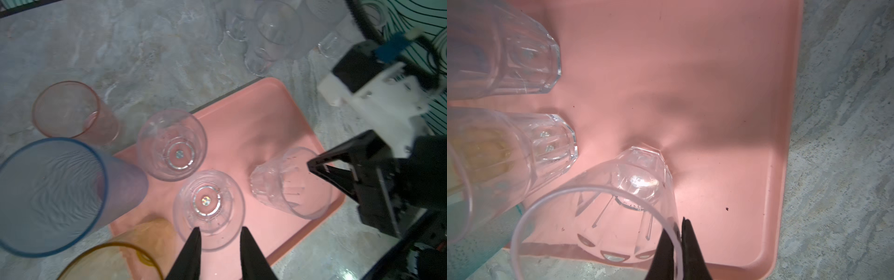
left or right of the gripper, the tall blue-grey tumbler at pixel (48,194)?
The tall blue-grey tumbler at pixel (48,194) lies to the gripper's left.

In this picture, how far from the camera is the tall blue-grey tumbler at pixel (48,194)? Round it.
The distance from the camera to the tall blue-grey tumbler at pixel (48,194) is 0.15 meters.

